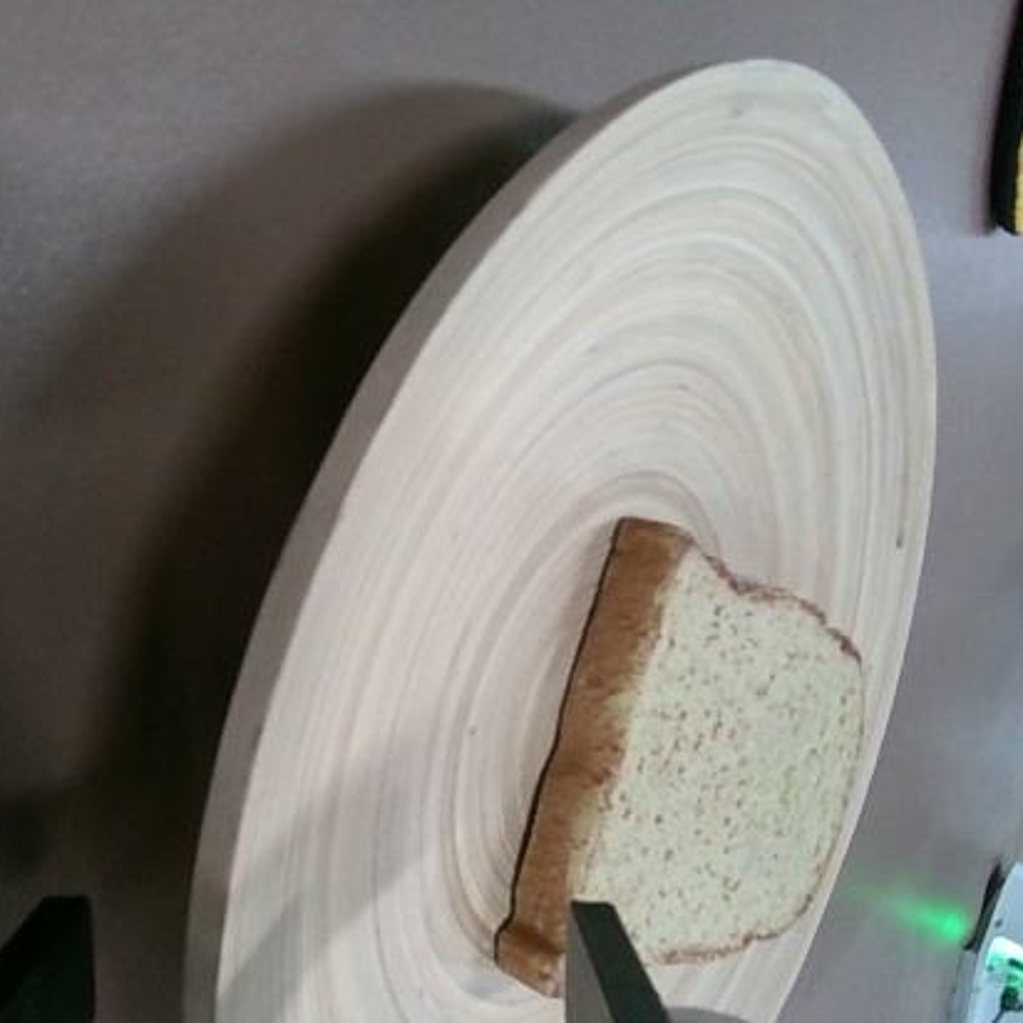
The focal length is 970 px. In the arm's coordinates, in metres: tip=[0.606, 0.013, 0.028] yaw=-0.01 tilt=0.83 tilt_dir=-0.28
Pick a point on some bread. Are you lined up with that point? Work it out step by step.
Bread: pixel (716, 770)
Spot straight below the gripper: (311, 960)
Offset right in the image ~ 0.144 m
Offset up in the image ~ -0.016 m (measured in the arm's xy plane; from this camera angle, the point appears above the landing spot)
Image right, in the arm's axes = (cos(yaw), sin(yaw)) = (cos(-0.01), sin(-0.01)) = (1.000, -0.010)
Image up, in the arm's axes = (-sin(yaw), cos(yaw)) = (0.010, 1.000)
Move = offset right * image right + offset up * image up = 0.144 * (1.000, -0.010) + (-0.016) * (0.010, 1.000) = (0.144, -0.017) m
Target = tip + move = (0.606, 0.013) + (0.144, -0.017) = (0.750, -0.004) m
Length of the move = sqrt(0.144**2 + (-0.017)**2) = 0.145 m
Lined up (within 0.02 m)? 0.145 >= 0.02, so no
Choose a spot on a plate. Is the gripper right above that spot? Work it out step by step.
Plate: pixel (706, 373)
Spot straight below the gripper: (311, 960)
Offset right in the image ~ 0.141 m
Offset up in the image ~ 0.092 m
Image right, in the arm's axes = (cos(yaw), sin(yaw)) = (cos(-0.01), sin(-0.01)) = (1.000, -0.010)
Image up, in the arm's axes = (-sin(yaw), cos(yaw)) = (0.010, 1.000)
Move = offset right * image right + offset up * image up = 0.141 * (1.000, -0.010) + 0.092 * (0.010, 1.000) = (0.142, 0.091) m
Target = tip + move = (0.606, 0.013) + (0.142, 0.091) = (0.748, 0.104) m
Length of the move = sqrt(0.142**2 + 0.091**2) = 0.169 m
Lined up (within 0.02 m)? 0.169 >= 0.02, so no
